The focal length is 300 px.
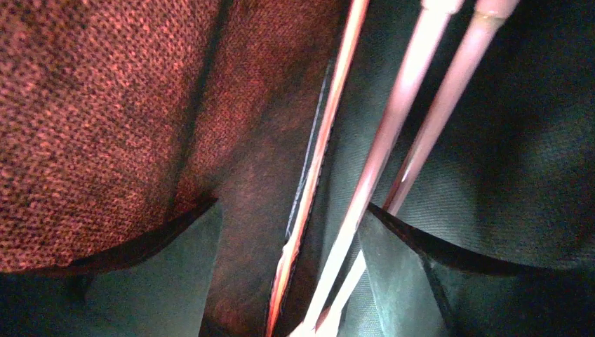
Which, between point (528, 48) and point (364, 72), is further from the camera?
point (364, 72)

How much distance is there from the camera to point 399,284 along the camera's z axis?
0.100 meters

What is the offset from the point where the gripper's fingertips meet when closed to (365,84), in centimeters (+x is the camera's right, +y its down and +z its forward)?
(4.5, -6.3, 1.5)

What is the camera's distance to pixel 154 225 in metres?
0.115

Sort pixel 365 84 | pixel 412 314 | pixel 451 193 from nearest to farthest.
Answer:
pixel 412 314
pixel 451 193
pixel 365 84

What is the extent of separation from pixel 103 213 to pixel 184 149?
3.5 centimetres

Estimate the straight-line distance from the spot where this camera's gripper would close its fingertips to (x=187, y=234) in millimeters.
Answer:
56

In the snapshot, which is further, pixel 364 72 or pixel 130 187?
pixel 364 72

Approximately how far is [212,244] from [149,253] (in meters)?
0.051

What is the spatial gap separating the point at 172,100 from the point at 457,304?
0.098 meters

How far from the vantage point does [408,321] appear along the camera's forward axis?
9.2cm

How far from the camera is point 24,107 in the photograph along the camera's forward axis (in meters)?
0.070

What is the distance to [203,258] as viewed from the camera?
0.393 ft

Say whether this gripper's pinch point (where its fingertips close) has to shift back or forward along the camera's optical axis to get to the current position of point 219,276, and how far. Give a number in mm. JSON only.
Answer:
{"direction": "forward", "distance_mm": 22}

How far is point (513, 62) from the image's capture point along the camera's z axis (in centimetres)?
11.4

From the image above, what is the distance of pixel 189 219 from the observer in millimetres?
111

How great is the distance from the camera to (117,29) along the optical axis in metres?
0.079

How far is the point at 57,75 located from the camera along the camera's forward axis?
0.073 meters

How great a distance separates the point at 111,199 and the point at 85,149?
1.9 cm

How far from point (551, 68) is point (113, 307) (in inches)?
5.89

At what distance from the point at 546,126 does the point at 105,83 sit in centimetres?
14.5

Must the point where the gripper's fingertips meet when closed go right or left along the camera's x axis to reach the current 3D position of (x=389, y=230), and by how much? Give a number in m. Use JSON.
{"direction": "right", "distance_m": 0.040}

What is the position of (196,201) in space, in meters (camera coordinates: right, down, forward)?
(-0.044, 0.015, 0.134)

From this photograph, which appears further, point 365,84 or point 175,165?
point 365,84

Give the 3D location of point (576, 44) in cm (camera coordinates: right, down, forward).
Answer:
(9.4, -4.1, 9.9)

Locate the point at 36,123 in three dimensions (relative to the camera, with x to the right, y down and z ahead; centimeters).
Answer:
(-6.3, -1.1, 7.3)

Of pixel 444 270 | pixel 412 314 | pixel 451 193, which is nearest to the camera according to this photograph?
pixel 444 270
